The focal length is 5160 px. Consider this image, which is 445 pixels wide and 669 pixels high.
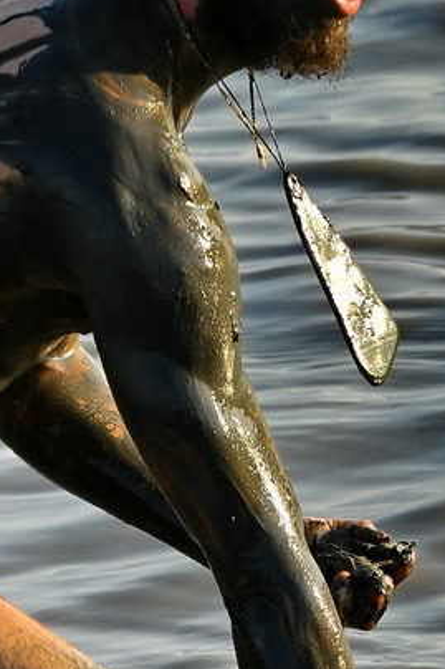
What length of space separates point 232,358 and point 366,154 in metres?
9.85

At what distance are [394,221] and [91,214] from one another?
878 cm

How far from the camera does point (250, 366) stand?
1328cm

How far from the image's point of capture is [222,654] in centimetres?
1022

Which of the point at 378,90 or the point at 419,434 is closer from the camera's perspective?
the point at 419,434

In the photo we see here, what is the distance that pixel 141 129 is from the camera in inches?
262

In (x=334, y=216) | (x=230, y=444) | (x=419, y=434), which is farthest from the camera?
(x=334, y=216)

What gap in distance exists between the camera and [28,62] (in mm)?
6790

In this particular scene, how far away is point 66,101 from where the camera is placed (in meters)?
6.66

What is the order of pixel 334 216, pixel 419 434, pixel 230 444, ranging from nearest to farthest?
1. pixel 230 444
2. pixel 419 434
3. pixel 334 216

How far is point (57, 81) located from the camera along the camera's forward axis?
671 cm

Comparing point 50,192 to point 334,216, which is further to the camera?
point 334,216

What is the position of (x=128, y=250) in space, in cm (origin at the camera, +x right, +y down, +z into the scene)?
(-12, -10, 645)

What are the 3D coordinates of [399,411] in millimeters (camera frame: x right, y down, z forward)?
(431, 187, 12552)

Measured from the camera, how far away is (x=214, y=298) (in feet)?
21.5

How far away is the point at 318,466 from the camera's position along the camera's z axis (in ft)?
39.3

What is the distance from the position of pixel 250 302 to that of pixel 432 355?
114 cm

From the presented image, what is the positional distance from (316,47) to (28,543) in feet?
14.9

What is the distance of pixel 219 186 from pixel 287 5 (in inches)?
368

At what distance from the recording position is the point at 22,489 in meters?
12.2

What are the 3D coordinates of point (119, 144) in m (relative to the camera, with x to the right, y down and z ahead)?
(-0.13, -0.24, 6.57)

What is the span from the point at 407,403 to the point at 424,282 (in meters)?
1.64

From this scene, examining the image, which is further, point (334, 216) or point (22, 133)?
point (334, 216)
